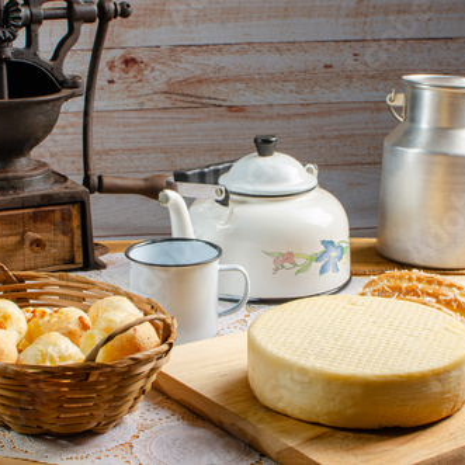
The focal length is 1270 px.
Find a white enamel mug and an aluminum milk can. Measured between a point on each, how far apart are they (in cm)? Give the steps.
White enamel mug: pixel (183, 283), depth ~ 119.4 cm
Aluminum milk can: pixel (440, 173), depth ~ 141.3 cm
Gap across the image ~ 30.2 cm
Depth gap = 141.3 - 119.4 = 21.9 cm
Straight-line distance = sqrt(gap across the image**2 + depth gap**2) = sqrt(30.2**2 + 21.9**2) = 37.3 cm
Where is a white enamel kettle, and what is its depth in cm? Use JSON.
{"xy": [271, 226], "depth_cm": 130.0}
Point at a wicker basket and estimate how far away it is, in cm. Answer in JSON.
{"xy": [37, 382], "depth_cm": 99.0}
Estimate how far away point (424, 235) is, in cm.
144.6
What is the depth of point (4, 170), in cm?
139.0
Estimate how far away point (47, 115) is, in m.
1.388
